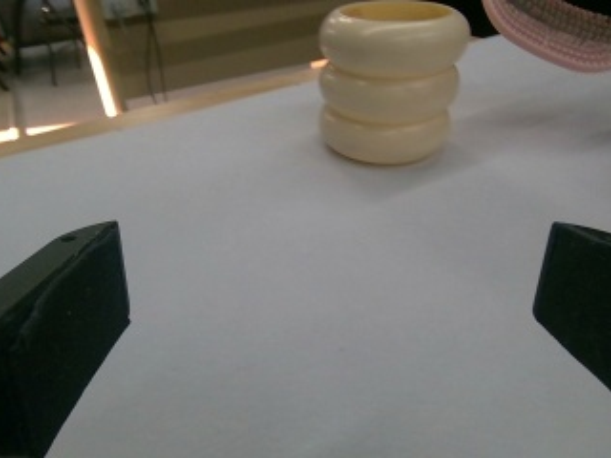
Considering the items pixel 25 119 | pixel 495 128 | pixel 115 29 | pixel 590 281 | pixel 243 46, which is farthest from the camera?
pixel 25 119

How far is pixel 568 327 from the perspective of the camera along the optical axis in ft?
0.289

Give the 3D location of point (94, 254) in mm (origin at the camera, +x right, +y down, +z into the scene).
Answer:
(-40, 5, 76)

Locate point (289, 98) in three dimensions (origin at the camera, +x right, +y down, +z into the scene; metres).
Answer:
(-0.018, -0.141, 0.447)

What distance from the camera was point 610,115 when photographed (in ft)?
1.278

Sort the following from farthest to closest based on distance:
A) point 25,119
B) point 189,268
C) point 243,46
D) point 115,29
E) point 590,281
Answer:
point 25,119
point 243,46
point 115,29
point 189,268
point 590,281

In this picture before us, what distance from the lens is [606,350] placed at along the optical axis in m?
0.080

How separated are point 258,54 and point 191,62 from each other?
269 millimetres

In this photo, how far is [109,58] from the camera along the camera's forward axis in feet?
4.447

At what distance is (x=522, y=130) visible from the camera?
14.60 inches

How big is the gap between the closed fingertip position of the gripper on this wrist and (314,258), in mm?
134

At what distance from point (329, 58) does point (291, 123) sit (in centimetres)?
11.0

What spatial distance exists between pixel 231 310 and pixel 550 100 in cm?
38.9

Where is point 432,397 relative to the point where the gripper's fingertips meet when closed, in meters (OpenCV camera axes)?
(0.048, 0.069, 0.063)

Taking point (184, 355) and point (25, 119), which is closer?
point (184, 355)

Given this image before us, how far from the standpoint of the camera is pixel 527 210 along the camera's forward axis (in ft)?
0.906

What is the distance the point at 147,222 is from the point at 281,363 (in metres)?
0.146

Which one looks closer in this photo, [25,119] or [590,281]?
[590,281]

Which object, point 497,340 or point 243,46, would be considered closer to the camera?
point 497,340

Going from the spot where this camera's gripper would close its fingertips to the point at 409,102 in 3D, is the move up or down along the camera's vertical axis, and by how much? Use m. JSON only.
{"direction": "up", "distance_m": 0.088}

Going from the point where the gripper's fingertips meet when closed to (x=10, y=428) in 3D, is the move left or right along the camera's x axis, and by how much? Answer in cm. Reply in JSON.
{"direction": "left", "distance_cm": 4.7}

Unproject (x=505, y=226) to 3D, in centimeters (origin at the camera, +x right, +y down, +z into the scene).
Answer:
(12.5, -0.2, 26.5)

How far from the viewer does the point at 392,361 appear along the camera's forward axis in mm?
189

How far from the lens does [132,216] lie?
283 millimetres

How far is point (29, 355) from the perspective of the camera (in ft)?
0.192

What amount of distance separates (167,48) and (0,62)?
2.470 m

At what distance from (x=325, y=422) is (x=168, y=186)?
21.5 centimetres
